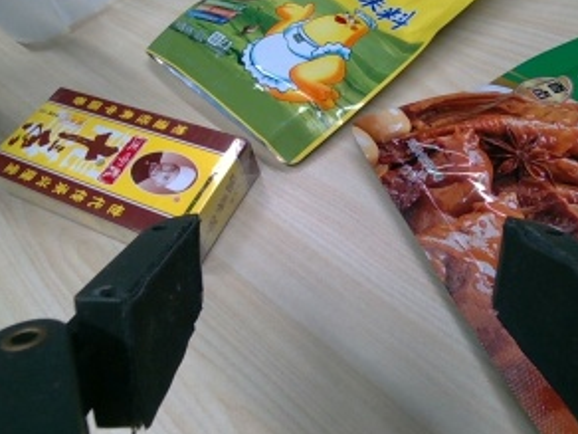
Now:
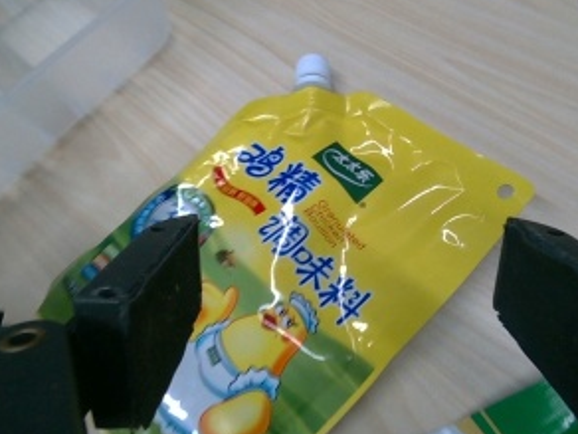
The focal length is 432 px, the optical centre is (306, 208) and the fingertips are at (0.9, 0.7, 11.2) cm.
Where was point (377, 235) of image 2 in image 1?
out of view
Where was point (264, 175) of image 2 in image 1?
out of view
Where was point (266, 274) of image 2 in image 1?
out of view
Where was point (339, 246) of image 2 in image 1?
out of view
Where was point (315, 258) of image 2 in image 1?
out of view
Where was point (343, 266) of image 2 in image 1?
[392, 2]
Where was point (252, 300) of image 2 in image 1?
[326, 8]
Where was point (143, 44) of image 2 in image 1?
out of view
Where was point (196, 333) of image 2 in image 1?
[284, 28]
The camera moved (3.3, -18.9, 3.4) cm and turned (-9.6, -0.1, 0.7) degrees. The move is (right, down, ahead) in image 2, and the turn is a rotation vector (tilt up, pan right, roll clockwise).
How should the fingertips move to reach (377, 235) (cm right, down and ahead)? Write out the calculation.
In image 1: out of view, so can't triangulate
Estimated depth ~ 19.9 cm
Right of the camera = (x - centre x) * depth / focal length = (377 - 306) * 19.9 / 432 = 3.3 cm
Down from the camera = (y - centre y) * depth / focal length = (235 - 208) * 19.9 / 432 = 1.2 cm
Offset = (right, down, depth) - fingertips = (3.3, 1.2, 19.9) - (0.9, 0.7, 11.2) = (2.4, 0.5, 8.7) cm
Between the fingers? no
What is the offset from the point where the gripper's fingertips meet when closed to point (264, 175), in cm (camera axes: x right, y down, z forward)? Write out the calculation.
In image 1: out of view, so can't triangulate
Estimated depth ~ 21.5 cm
Right of the camera = (x - centre x) * depth / focal length = (264 - 306) * 21.5 / 432 = -2.1 cm
Down from the camera = (y - centre y) * depth / focal length = (175 - 208) * 21.5 / 432 = -1.6 cm
Offset = (right, down, depth) - fingertips = (-2.1, -1.6, 21.5) - (0.9, 0.7, 11.2) = (-3.0, -2.3, 10.3) cm
Between the fingers? no
